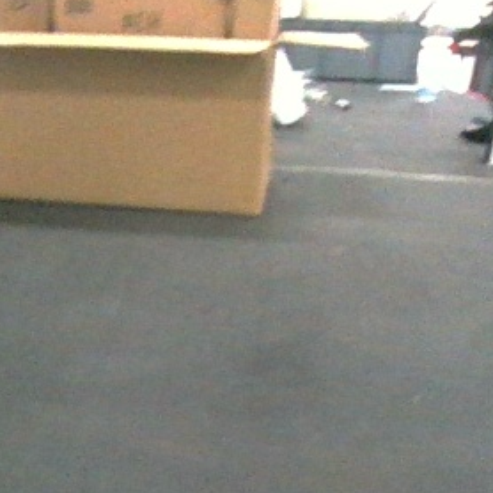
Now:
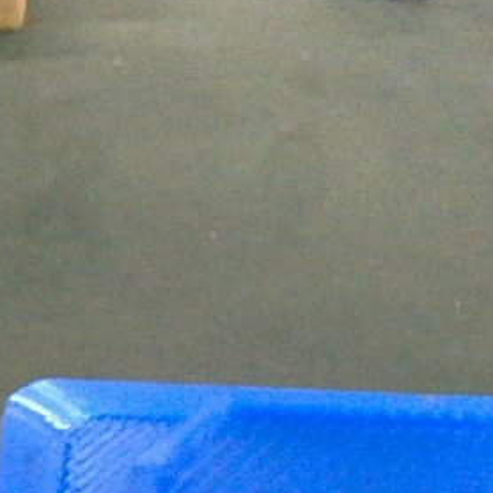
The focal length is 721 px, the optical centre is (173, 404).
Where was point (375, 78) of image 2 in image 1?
out of view
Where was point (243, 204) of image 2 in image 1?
[446, 377]
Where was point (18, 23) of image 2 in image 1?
[257, 211]
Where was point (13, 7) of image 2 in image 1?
[254, 198]
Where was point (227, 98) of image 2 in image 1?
[436, 289]
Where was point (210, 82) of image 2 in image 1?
[421, 274]
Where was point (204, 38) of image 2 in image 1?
[418, 237]
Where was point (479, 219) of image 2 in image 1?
out of view
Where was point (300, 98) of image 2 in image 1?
out of view
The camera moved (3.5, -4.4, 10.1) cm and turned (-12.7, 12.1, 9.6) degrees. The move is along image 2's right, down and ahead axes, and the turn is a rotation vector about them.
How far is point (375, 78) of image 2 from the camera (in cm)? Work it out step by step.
Match in image 1: out of view, so can't triangulate
Depth ≈ 82.5 cm
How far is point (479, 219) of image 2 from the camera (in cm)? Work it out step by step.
Match in image 1: out of view, so can't triangulate
Depth ≈ 58.1 cm
